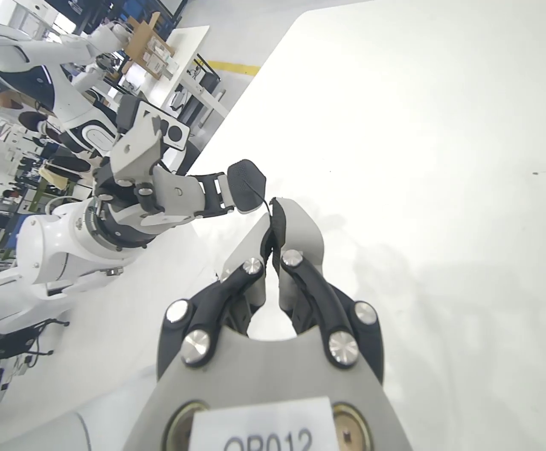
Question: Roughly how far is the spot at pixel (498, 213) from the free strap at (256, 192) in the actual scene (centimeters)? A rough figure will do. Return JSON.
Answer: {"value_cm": 24}

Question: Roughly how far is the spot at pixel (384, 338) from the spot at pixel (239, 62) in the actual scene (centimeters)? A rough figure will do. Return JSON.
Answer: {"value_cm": 262}

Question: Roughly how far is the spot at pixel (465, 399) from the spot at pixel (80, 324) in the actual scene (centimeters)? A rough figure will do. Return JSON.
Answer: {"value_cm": 335}

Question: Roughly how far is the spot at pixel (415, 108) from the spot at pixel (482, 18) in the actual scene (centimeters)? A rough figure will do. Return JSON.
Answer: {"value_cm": 13}

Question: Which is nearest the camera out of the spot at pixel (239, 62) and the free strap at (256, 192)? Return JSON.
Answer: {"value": "free strap at (256, 192)"}

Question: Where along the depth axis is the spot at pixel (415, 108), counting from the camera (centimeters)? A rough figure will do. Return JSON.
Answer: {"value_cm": 25}

